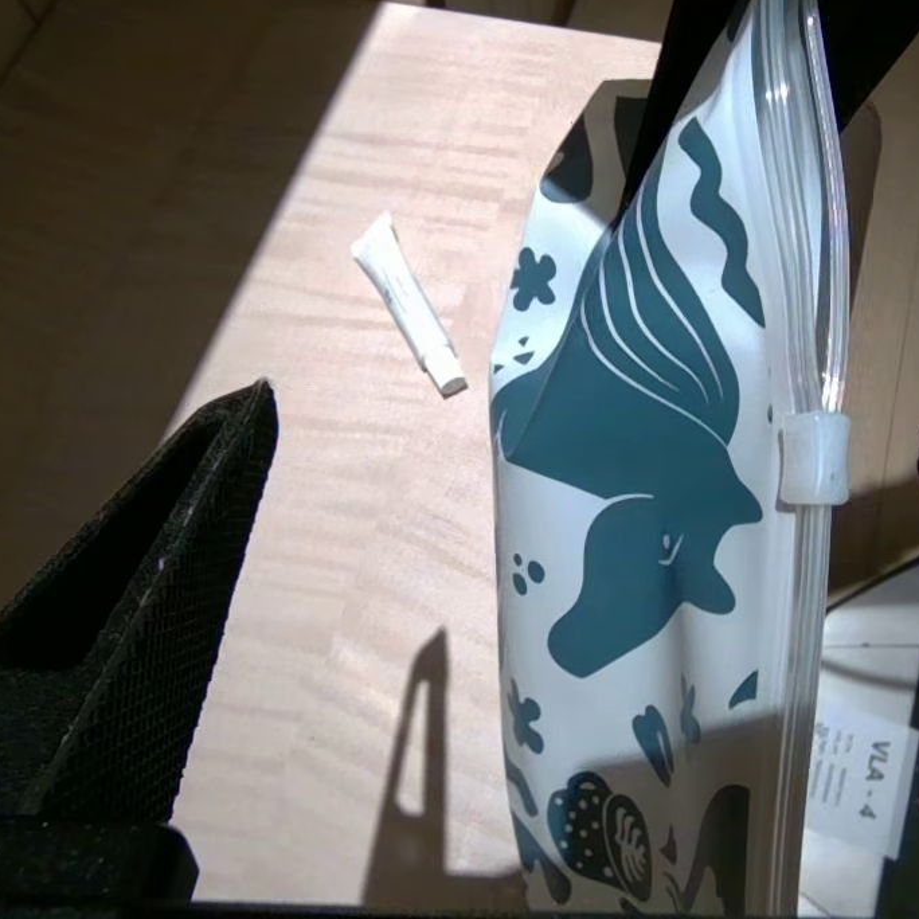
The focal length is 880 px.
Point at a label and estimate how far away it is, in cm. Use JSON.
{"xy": [871, 771], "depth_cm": 70.7}
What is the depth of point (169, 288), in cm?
32.5
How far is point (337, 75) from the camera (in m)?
0.36
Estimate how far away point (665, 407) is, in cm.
13.5
